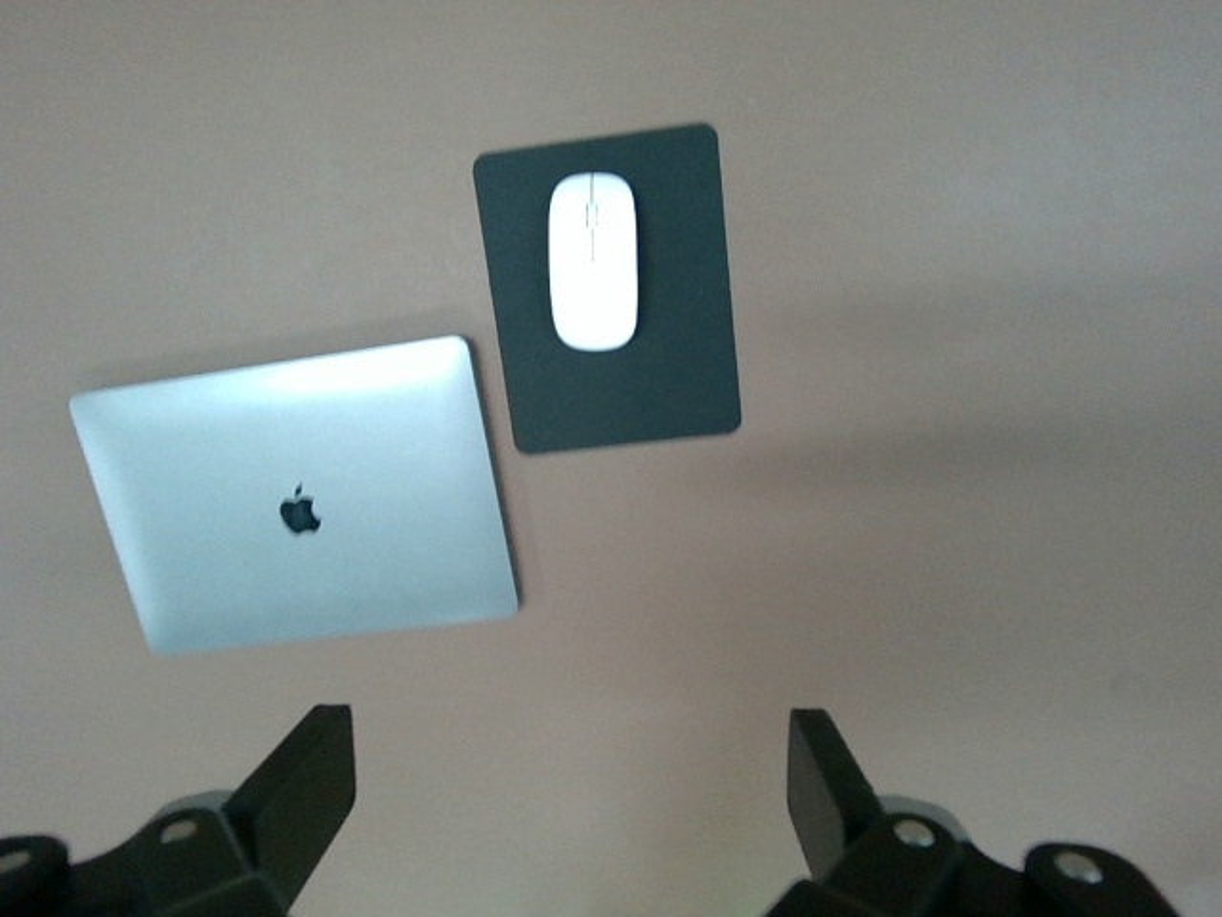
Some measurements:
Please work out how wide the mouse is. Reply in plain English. I'd put it at 5.9 centimeters.
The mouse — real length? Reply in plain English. I make the mouse about 11.5 centimeters.
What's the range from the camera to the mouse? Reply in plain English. Maybe 48.5 centimeters.
